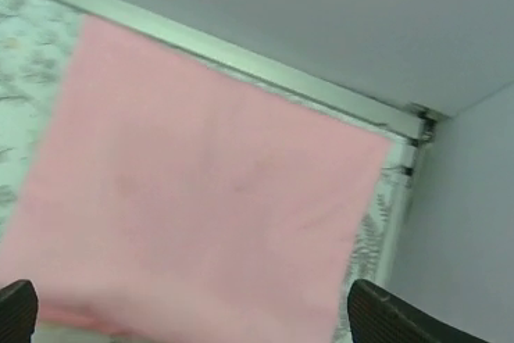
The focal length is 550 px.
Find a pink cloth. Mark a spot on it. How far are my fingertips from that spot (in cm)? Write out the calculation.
Where the fingertips would meet: pixel (191, 291), depth: about 14.9 cm
Pink cloth: pixel (188, 214), depth: about 39.7 cm
Ahead = object depth - fingertip depth = 39.7 - 14.9 = 24.8 cm
Right of the fingertips: about -0.5 cm
Down from the fingertips: about -2.4 cm
Straight-line distance = sqrt(ahead^2 + right^2 + down^2) = sqrt(24.8^2 + (-0.5)^2 + (-2.4)^2) = 24.9 cm
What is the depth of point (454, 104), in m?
0.49
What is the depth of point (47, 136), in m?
0.40
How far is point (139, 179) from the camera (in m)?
0.40
